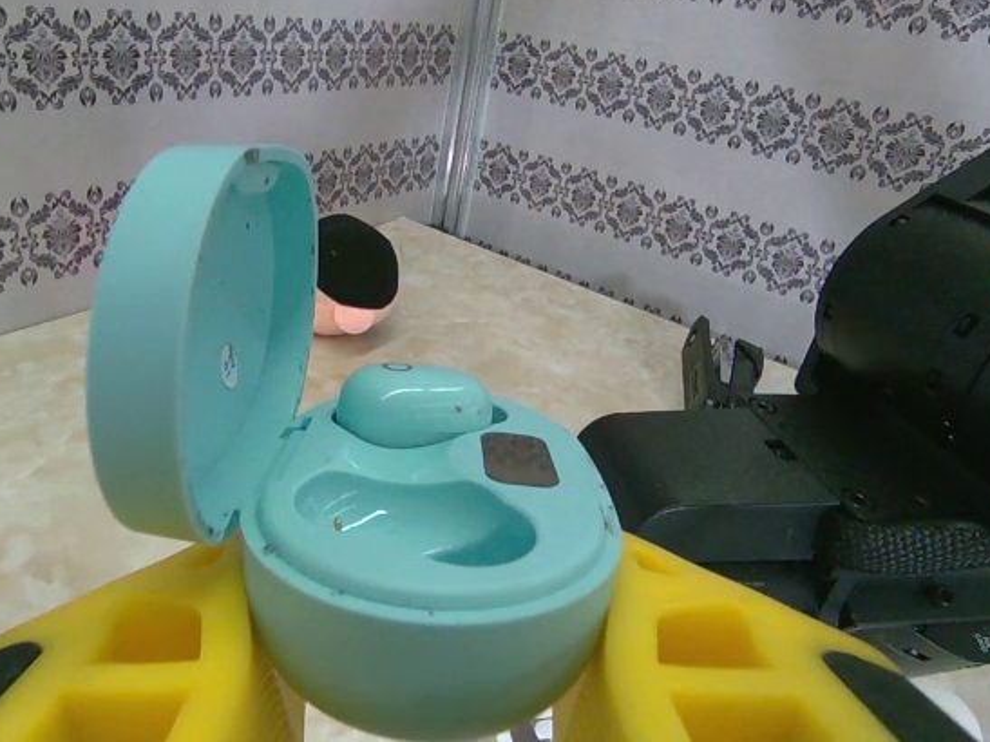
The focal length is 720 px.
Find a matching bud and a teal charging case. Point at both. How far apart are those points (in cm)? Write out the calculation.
Matching bud: pixel (408, 402), depth ~ 9.1 cm
Teal charging case: pixel (435, 570), depth ~ 6.1 cm
Difference in the image plane ~ 1.1 cm
Depth difference = 9.1 - 6.1 = 3.0 cm
Straight-line distance = sqrt(difference in the image plane**2 + depth difference**2) = sqrt(1.1**2 + 3.0**2) = 3.2 cm
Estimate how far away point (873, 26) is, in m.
0.639
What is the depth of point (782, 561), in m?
0.170
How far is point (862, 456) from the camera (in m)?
0.179
